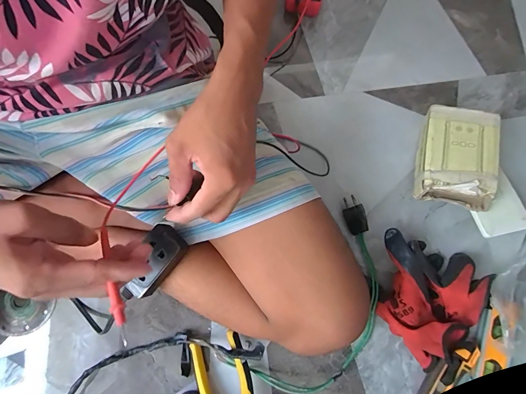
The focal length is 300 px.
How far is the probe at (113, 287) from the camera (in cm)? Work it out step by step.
Endpoints: (105, 227), (120, 336)
Physical span: about 9.1 cm
Apparent span = sqrt((120 - 105)^2 + (336 - 227)^2) = 110 px
Depth = focal length * physical span / apparent span = 300 * 9.1 / 110 = 24.8 cm
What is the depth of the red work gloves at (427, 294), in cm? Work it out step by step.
Endpoints: (467, 254), (425, 371)
Physical span: about 16.7 cm
Apparent span = sqrt((467 - 425)^2 + (371 - 254)^2) = 124 px
Depth = focal length * physical span / apparent span = 300 * 16.7 / 124 = 40.4 cm
